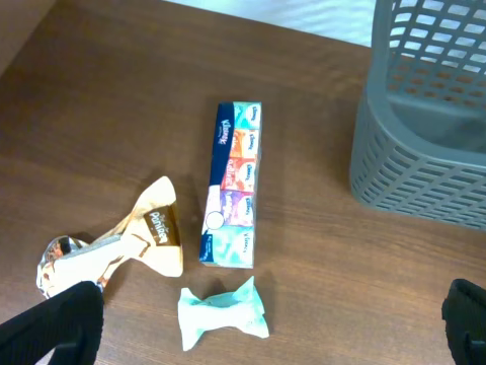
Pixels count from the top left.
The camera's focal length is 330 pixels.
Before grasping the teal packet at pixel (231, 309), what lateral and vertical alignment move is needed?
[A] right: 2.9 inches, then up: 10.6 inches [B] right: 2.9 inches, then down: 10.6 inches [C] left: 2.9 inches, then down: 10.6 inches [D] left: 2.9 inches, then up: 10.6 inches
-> C
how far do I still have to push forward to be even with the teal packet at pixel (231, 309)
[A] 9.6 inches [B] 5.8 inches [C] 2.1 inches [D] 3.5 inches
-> A
